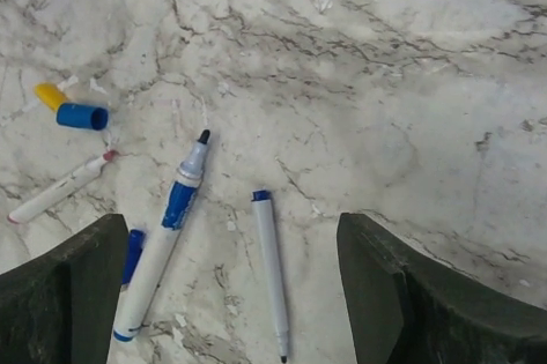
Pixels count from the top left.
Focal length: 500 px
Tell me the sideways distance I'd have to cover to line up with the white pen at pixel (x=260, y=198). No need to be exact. Right 1cm
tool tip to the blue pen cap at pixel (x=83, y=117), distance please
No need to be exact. Around 19cm
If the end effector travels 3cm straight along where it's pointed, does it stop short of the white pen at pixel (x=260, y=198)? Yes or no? Yes
